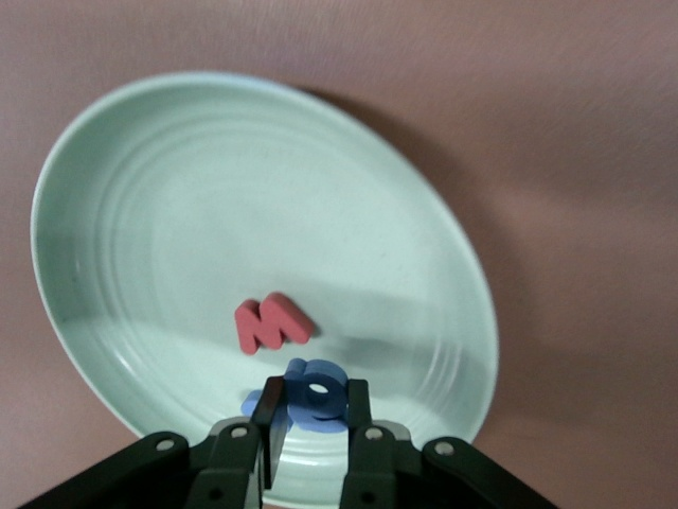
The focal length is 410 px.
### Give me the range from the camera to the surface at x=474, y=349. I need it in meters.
Approx. 0.145 meters

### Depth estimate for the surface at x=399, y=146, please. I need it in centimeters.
Approx. 14.3 centimeters

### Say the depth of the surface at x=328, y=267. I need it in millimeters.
Approx. 167 millimeters

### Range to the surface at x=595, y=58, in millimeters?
Approx. 118 millimeters

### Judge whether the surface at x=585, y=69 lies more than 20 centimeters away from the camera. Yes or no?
No

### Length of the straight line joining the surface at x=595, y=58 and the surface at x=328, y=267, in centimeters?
Approx. 11.2 centimeters

